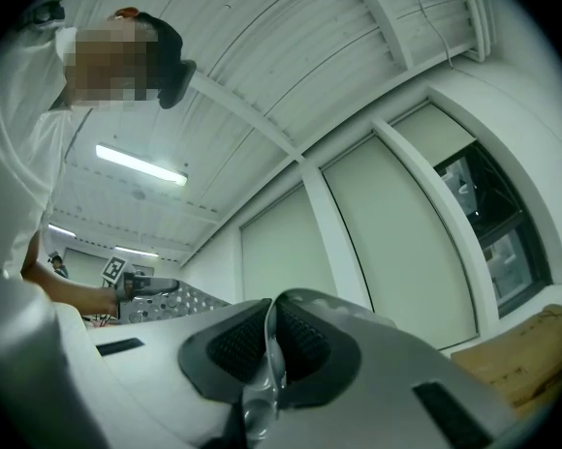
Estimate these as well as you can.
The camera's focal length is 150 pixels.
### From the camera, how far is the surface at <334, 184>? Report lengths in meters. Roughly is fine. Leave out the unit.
1.65

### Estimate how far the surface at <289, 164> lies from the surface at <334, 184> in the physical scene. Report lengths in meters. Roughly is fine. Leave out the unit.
0.64

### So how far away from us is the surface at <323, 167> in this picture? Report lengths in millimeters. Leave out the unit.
1780

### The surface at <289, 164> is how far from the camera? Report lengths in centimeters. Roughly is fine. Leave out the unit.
183

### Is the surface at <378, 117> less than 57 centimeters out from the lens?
no

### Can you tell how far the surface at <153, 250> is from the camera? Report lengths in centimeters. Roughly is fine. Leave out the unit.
324

